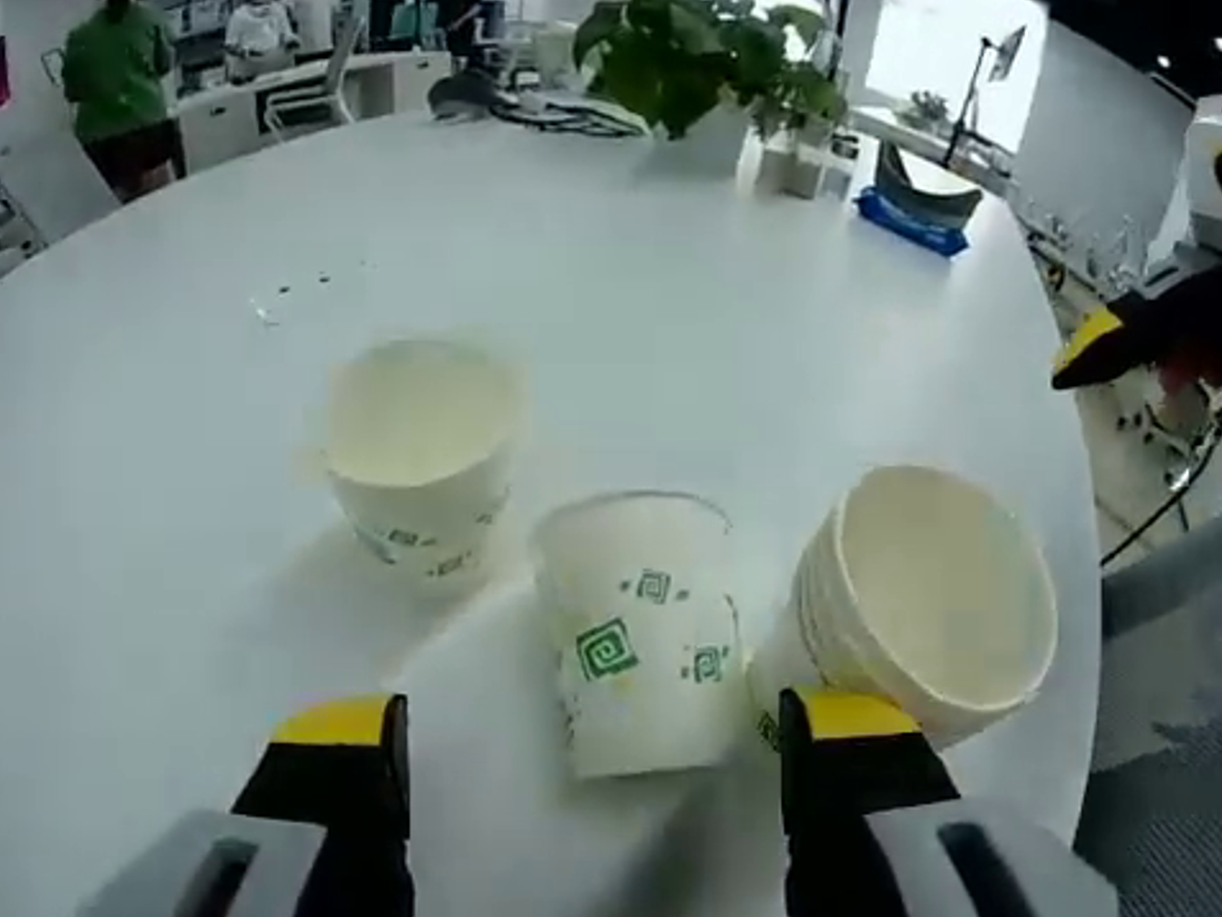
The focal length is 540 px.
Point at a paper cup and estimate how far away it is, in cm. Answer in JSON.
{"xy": [639, 610], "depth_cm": 14.8}
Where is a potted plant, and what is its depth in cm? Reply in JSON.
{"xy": [695, 62], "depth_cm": 54.6}
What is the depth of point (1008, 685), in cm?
9.7
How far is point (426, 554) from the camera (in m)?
0.177
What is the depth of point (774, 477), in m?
0.275
